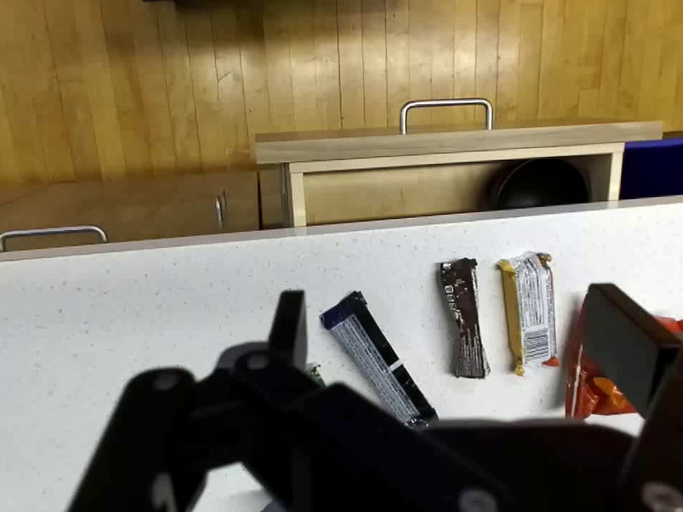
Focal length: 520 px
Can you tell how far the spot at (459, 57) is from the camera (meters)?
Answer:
Approximately 1.278 m
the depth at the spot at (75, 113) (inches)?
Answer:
Approximately 48.1 in
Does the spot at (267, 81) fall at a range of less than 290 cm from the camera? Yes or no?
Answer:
Yes
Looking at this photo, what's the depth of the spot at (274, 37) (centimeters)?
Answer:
Approximately 122.5 cm
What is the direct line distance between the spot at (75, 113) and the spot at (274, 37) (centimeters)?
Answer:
Approximately 49.4 cm
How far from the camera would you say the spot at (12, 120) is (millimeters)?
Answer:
Approximately 1209 mm
